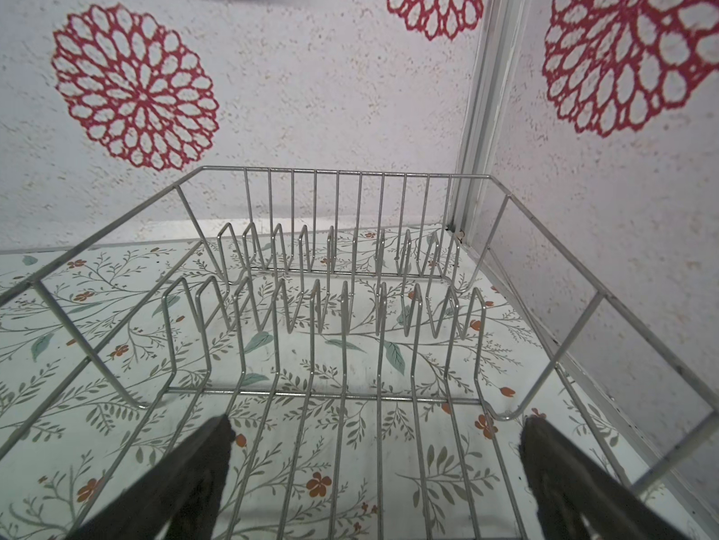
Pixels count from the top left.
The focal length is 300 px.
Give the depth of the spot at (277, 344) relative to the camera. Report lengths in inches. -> It's roughly 10.8 in from the lens.
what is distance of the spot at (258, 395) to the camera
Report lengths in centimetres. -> Depth: 24.8 cm.
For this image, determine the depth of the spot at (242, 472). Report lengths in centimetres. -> I'd estimate 20.4 cm.
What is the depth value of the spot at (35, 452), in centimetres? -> The depth is 21.8 cm.
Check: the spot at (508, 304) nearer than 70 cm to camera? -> yep
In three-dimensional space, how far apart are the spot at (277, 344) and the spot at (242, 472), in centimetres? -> approx 9.3 cm
